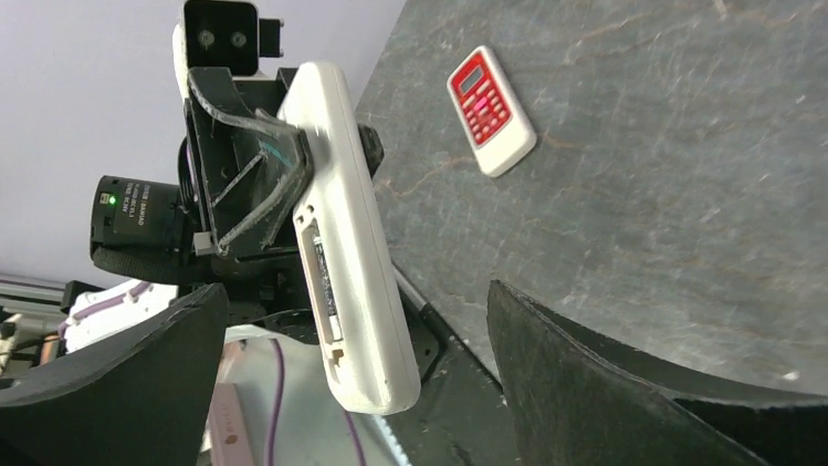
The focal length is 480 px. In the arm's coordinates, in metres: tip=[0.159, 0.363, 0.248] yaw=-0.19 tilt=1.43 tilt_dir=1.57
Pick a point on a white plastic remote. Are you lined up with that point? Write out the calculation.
White plastic remote: at (370, 366)
Going straight down, the gripper lands at: (383, 300)
Gap right in the image ≈ -0.014 m
Gap up in the image ≈ -0.019 m
Image right, in the arm's axes = (cos(yaw), sin(yaw)) = (cos(-0.19), sin(-0.19)) = (0.982, -0.189)
Image up, in the arm's axes = (-sin(yaw), cos(yaw)) = (0.189, 0.982)
Move = gap right · image right + gap up · image up = -0.014 · (0.982, -0.189) + (-0.019) · (0.189, 0.982) = (-0.017, -0.016) m
Goal = tip + move = (0.159, 0.363) + (-0.017, -0.016) = (0.142, 0.347) m
Length of the move = √((-0.017)² + (-0.016)²) = 0.023 m
Lined up (within 0.02 m)? 0.023 ≥ 0.02, so no
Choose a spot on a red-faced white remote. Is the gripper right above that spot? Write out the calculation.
Red-faced white remote: at (501, 134)
Going straight down, the gripper lands at: (383, 300)
Gap right in the image ≈ -0.077 m (measured parallel to the ground, though from here the point appears right of the landing spot)
Gap up in the image ≈ 0.208 m
Image right, in the arm's axes = (cos(yaw), sin(yaw)) = (cos(-0.19), sin(-0.19)) = (0.982, -0.189)
Image up, in the arm's axes = (-sin(yaw), cos(yaw)) = (0.189, 0.982)
Move = gap right · image right + gap up · image up = -0.077 · (0.982, -0.189) + 0.208 · (0.189, 0.982) = (-0.036, 0.219) m
Goal = tip + move = (0.159, 0.363) + (-0.036, 0.219) = (0.123, 0.582) m
Length of the move = √((-0.036)² + 0.219²) = 0.222 m
Lined up (within 0.02 m)? 0.222 ≥ 0.02, so no
